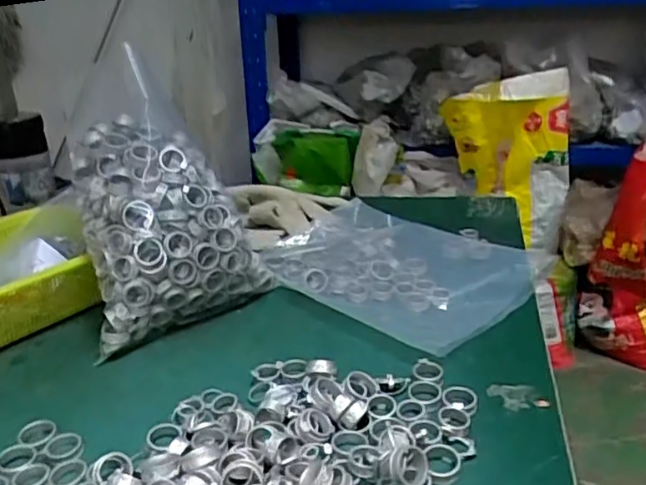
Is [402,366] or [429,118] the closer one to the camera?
[402,366]

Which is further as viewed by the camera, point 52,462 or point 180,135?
point 180,135

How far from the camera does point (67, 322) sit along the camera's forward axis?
641mm

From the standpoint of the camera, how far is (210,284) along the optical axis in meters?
0.610

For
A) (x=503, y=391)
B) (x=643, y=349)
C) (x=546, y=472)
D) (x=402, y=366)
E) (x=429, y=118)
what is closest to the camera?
(x=546, y=472)

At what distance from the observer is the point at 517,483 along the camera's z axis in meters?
0.403

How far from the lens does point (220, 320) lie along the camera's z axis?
630mm

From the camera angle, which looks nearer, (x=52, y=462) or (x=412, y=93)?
(x=52, y=462)

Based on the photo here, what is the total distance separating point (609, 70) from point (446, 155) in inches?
20.18

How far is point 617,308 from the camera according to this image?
1807 mm

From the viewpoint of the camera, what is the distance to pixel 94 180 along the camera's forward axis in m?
0.600

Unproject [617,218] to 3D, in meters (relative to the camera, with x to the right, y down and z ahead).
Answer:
(0.758, -0.062, 1.560)

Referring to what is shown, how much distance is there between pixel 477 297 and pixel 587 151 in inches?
53.67

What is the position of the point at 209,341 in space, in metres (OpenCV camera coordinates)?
(-0.111, 0.096, 0.590)

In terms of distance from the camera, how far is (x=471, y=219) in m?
0.833

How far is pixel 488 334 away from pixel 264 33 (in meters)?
2.017

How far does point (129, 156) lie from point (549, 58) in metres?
1.485

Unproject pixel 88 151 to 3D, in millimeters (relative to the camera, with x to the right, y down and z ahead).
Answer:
(-236, -92, 610)

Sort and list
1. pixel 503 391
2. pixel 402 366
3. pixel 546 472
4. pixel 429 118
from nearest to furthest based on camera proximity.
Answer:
pixel 546 472 → pixel 503 391 → pixel 402 366 → pixel 429 118

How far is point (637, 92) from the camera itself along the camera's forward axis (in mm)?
1843

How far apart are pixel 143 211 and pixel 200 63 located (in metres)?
0.396

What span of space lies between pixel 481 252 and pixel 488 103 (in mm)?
1117

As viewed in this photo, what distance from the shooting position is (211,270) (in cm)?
60.4
